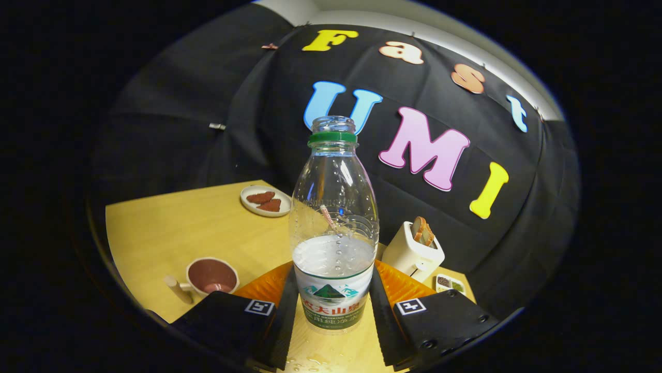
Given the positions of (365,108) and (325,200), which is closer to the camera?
(325,200)

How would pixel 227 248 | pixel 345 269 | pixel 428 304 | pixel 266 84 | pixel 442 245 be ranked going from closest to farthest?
pixel 428 304 < pixel 345 269 < pixel 227 248 < pixel 442 245 < pixel 266 84

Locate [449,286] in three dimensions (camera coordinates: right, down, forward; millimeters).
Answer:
(399, 375, 402)

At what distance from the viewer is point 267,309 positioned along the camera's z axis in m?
0.064

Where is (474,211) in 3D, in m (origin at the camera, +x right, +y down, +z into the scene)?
(0.614, 0.090, 0.562)

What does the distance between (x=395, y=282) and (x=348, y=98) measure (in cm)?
75.7

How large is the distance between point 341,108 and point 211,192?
0.663 metres

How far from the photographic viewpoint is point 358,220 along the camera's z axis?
9.7cm

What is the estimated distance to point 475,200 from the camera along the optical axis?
21.80 inches

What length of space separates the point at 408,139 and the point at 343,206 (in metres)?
0.625

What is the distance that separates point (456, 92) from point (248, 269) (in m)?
1.043

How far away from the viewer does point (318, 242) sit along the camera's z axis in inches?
3.71

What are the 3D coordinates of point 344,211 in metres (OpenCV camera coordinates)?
(0.005, 0.011, 0.094)

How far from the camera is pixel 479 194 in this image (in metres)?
0.544

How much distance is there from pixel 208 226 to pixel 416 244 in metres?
0.550

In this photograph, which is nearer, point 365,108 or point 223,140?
point 365,108

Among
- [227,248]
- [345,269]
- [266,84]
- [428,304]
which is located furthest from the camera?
[266,84]

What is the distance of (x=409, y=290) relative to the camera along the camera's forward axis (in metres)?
0.087

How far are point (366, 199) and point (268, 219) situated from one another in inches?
19.92

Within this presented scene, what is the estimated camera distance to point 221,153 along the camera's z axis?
814mm

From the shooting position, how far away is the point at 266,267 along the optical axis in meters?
0.330

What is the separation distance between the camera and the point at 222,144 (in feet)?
2.601

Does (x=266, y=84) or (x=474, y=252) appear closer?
(x=474, y=252)
